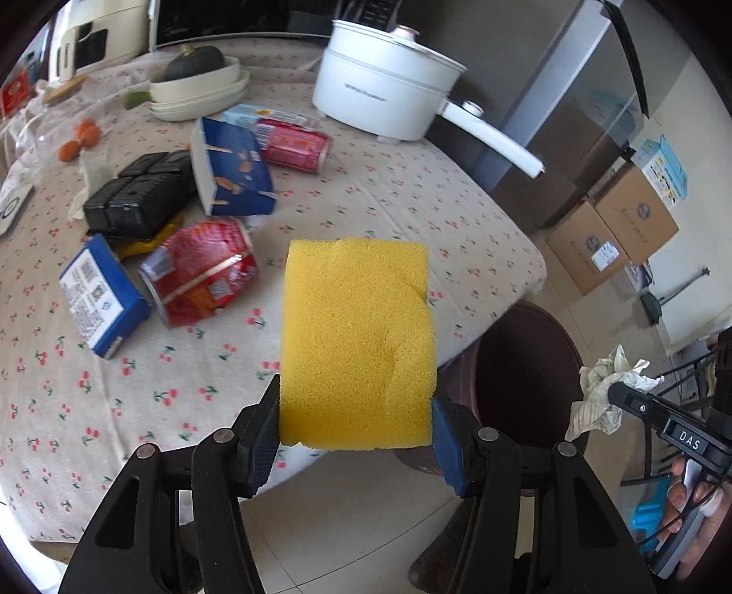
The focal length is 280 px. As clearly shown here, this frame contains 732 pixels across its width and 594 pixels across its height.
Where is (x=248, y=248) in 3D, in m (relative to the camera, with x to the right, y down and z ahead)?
(-0.073, -0.040, 0.175)

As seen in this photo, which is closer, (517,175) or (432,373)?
(432,373)

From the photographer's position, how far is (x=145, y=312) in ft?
0.52

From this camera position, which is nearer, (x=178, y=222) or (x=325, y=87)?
(x=178, y=222)

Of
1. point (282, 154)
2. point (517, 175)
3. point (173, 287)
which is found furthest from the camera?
point (517, 175)

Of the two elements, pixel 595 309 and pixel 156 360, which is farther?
pixel 595 309

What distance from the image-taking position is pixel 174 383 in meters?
0.15

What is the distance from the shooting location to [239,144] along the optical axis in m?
0.21

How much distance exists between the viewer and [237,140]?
0.21 meters

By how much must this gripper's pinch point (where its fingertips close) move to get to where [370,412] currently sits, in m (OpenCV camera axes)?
(0.005, 0.003, -0.035)

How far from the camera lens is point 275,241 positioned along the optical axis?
0.733ft

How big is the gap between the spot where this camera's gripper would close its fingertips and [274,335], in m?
0.09

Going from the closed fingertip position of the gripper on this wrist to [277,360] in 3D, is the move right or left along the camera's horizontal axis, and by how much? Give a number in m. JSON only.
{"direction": "left", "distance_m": 0.054}

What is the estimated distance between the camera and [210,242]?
0.17m

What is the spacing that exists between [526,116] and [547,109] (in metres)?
0.05

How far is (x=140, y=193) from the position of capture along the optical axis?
0.15 meters

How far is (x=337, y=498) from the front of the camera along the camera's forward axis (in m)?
0.40

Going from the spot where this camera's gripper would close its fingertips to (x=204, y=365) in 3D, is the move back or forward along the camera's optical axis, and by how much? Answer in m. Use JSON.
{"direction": "forward", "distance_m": 0.037}

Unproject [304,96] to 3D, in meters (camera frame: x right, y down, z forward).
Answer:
(-0.103, -0.403, 0.414)

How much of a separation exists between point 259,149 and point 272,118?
0.08m

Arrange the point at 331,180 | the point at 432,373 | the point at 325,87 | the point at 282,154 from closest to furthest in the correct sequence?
the point at 432,373 < the point at 282,154 < the point at 331,180 < the point at 325,87

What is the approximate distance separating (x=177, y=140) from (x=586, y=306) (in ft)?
4.71

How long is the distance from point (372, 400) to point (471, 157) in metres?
0.60

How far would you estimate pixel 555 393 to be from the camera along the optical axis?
0.35m

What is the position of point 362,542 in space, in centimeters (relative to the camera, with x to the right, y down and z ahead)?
(0.8, 41.3, 36.6)

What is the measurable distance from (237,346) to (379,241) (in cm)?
12.6

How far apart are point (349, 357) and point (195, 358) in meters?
0.13
